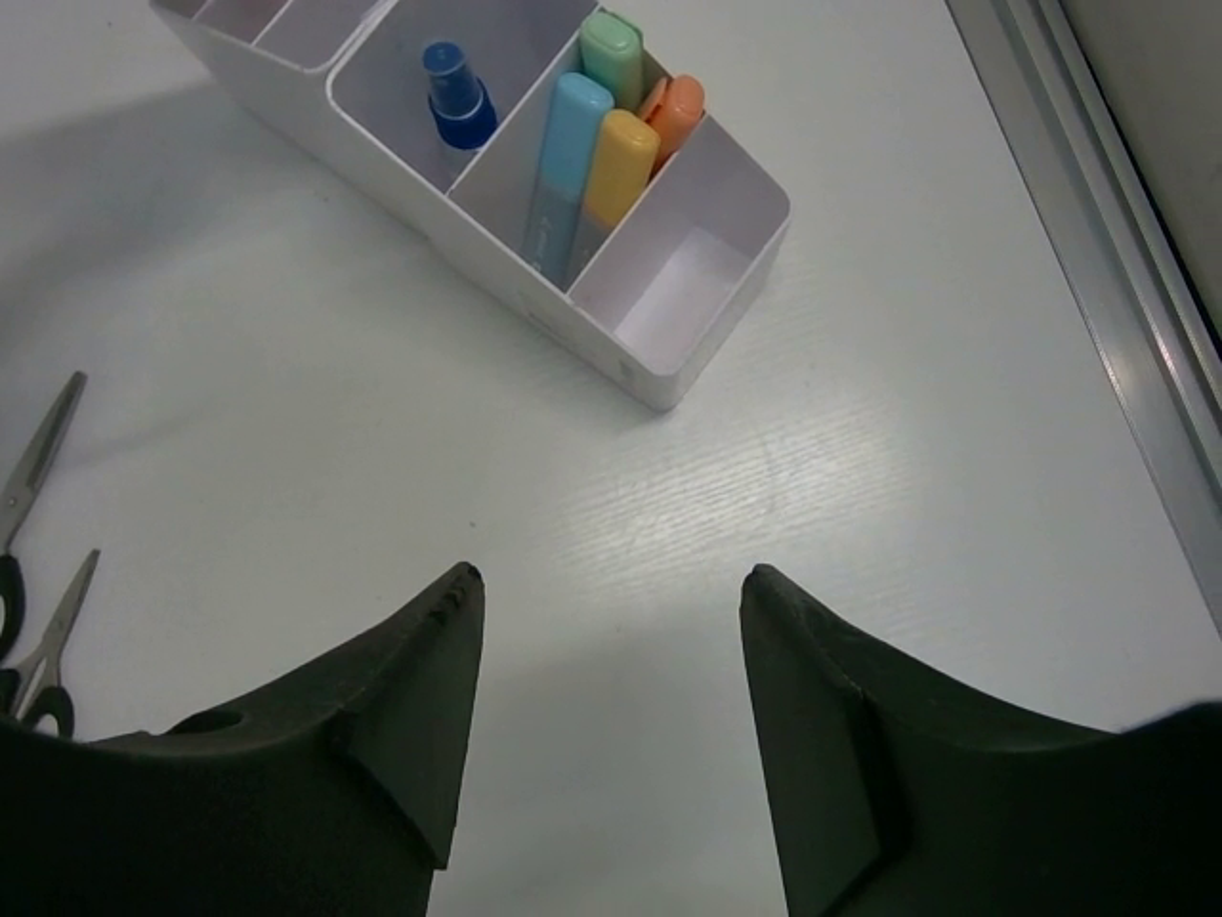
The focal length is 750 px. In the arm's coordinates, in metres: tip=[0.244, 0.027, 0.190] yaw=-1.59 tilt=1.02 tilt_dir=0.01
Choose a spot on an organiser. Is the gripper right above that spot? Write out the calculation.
Organiser: pixel (329, 71)
Going straight down, the gripper lands at: (643, 591)
Offset right in the image ≈ -0.097 m
Offset up in the image ≈ 0.171 m
Image right, in the arm's axes = (cos(yaw), sin(yaw)) = (cos(-1.59), sin(-1.59)) = (-0.019, -1.000)
Image up, in the arm's axes = (-sin(yaw), cos(yaw)) = (1.000, -0.019)
Move = offset right × image right + offset up × image up = -0.097 × (-0.019, -1.000) + 0.171 × (1.000, -0.019) = (0.173, 0.094) m
Target = tip + move = (0.244, 0.027) + (0.173, 0.094) = (0.417, 0.121) m
Distance to move = √(0.173² + 0.094²) = 0.197 m
Lined up (within 0.02 m)? 0.197 ≥ 0.02, so no
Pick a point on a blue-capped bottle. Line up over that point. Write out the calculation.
Blue-capped bottle: pixel (461, 104)
Going straight down, the gripper lands at: (643, 591)
Offset right in the image ≈ -0.057 m
Offset up in the image ≈ 0.170 m
Image right, in the arm's axes = (cos(yaw), sin(yaw)) = (cos(-1.59), sin(-1.59)) = (-0.019, -1.000)
Image up, in the arm's axes = (-sin(yaw), cos(yaw)) = (1.000, -0.019)
Move = offset right × image right + offset up × image up = -0.057 × (-0.019, -1.000) + 0.170 × (1.000, -0.019) = (0.171, 0.054) m
Target = tip + move = (0.244, 0.027) + (0.171, 0.054) = (0.415, 0.081) m
Distance to move = √(0.171² + 0.054²) = 0.179 m
Lined up before moving (within 0.02 m)? 0.179 ≥ 0.02, so no
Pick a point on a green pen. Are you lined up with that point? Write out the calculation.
Green pen: pixel (613, 42)
Going straight down, the gripper lands at: (643, 591)
Offset right in the image ≈ -0.003 m
Offset up in the image ≈ 0.189 m
Image right, in the arm's axes = (cos(yaw), sin(yaw)) = (cos(-1.59), sin(-1.59)) = (-0.019, -1.000)
Image up, in the arm's axes = (-sin(yaw), cos(yaw)) = (1.000, -0.019)
Move = offset right × image right + offset up × image up = -0.003 × (-0.019, -1.000) + 0.189 × (1.000, -0.019) = (0.189, -0.001) m
Target = tip + move = (0.244, 0.027) + (0.189, -0.001) = (0.433, 0.026) m
Distance to move = √(0.189² + (-0.001)²) = 0.189 m
Lined up (within 0.02 m)? 0.189 ≥ 0.02, so no
